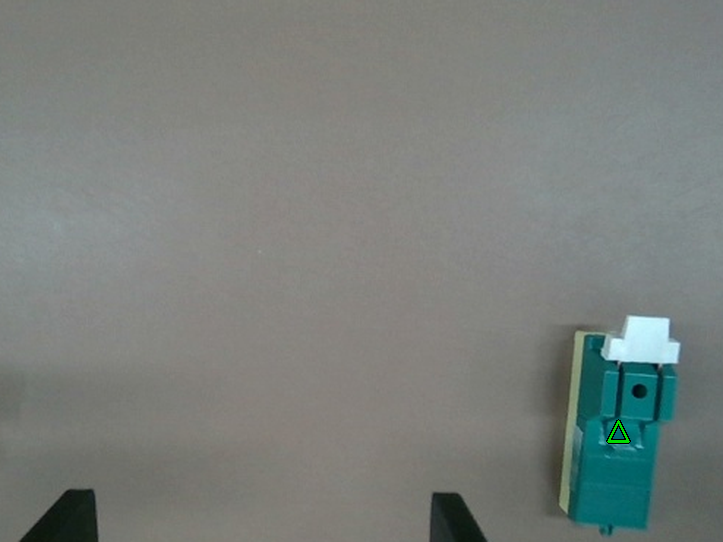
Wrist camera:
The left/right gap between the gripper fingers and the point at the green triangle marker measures 0.203 metres right.
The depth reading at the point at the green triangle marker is 0.340 metres.
